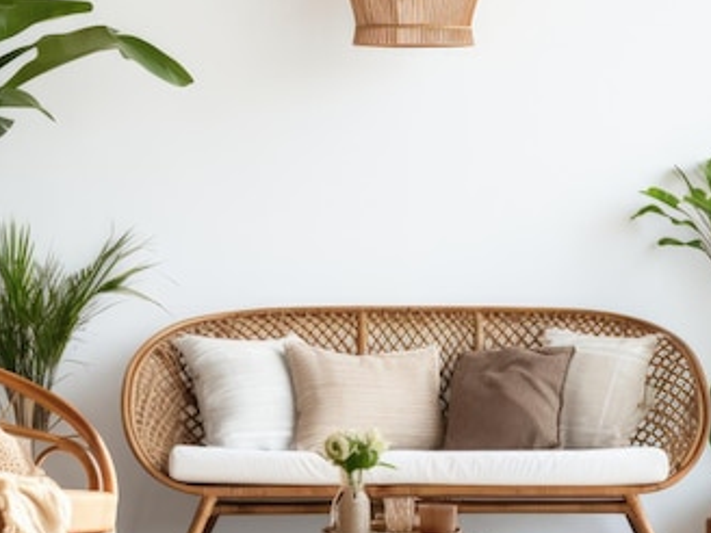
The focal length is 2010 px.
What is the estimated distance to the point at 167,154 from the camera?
7380 mm

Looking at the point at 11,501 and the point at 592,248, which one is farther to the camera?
the point at 592,248

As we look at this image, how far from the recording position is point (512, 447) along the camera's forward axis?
6.70m

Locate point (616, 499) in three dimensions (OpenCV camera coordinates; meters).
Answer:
(0.87, 0.77, 6.62)

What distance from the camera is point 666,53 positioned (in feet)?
24.2

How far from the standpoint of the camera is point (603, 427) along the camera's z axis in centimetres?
683

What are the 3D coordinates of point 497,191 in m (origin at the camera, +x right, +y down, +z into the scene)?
(0.52, -0.28, 7.38)

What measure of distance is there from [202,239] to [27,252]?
64cm

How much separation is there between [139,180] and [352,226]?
2.61 ft

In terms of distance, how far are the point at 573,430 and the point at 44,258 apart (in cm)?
203

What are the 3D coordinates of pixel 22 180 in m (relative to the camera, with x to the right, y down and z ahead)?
(-1.22, -0.31, 7.37)

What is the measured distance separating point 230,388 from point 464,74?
149 centimetres

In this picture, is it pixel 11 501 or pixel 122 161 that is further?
pixel 122 161

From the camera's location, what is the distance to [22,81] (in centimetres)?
665

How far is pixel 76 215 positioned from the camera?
290 inches

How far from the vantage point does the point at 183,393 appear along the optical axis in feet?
23.3

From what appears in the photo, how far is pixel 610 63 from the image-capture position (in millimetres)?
7369

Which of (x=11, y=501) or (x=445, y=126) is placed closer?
(x=11, y=501)

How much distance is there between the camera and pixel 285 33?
7.38 meters

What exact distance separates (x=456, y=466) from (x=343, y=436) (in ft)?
4.85

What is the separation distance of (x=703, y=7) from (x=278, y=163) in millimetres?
1661
